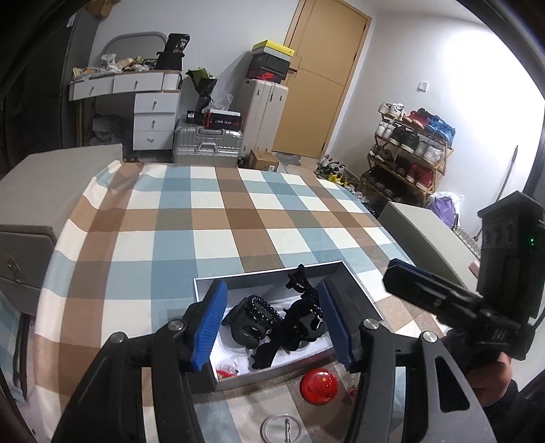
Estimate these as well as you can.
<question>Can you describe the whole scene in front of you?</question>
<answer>I'm looking across a table with a checked cloth in white, blue, brown and beige, and an open grey box holding black items sits near my blue-tipped gripper. Behind the table are a white desk with things on it, some cases and a wooden door. A rack full of shoes stands against the wall on the right.</answer>
<question>Between the grey open box located at (266, 272) and the red round badge located at (318, 385), what's the distance?</question>
<answer>Around 13.8 cm.</answer>
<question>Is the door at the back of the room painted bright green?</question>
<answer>No, it is a light brown wooden colour.</answer>
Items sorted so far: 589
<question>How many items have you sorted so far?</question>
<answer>I have sorted 589 items so far.</answer>
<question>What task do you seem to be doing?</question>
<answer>Sorting small items with a box</answer>
